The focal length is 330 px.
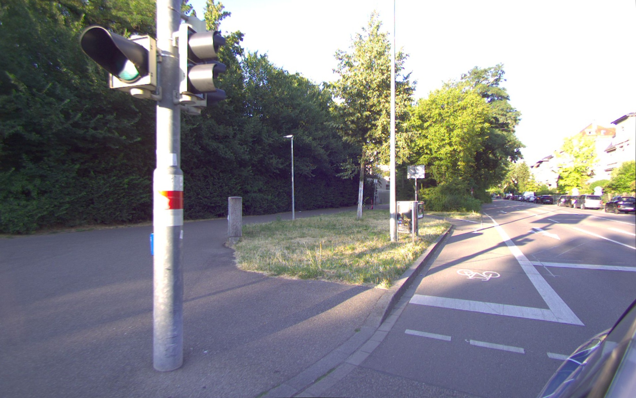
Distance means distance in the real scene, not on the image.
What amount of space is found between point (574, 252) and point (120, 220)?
17672 mm

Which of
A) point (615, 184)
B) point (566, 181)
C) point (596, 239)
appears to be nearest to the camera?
point (596, 239)

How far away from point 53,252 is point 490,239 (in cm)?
1308

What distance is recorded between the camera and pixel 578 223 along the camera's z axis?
16866mm

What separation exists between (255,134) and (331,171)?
11.7 m

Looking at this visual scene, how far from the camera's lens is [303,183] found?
97.6 feet

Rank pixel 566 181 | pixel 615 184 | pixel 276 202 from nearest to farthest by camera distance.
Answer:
pixel 276 202 → pixel 615 184 → pixel 566 181

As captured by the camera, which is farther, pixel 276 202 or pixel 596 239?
pixel 276 202

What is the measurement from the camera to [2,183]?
11.0 m

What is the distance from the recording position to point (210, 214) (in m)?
19.4

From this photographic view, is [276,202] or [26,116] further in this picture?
[276,202]

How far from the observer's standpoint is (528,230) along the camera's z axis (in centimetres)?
1410

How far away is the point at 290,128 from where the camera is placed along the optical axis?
29.3 metres

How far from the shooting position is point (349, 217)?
19329mm

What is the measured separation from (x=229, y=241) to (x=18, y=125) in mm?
8582

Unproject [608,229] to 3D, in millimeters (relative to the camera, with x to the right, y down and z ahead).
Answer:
(12360, 1388, 13791)

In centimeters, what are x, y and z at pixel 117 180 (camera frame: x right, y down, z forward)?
(-825, -59, 1384)

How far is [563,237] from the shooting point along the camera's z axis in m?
11.3

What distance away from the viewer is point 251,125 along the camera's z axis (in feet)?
64.4

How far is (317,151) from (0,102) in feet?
58.3

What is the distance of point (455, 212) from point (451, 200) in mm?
3016

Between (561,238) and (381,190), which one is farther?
(381,190)

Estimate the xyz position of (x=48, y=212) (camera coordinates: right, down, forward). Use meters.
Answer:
(-9.68, 0.60, 12.02)
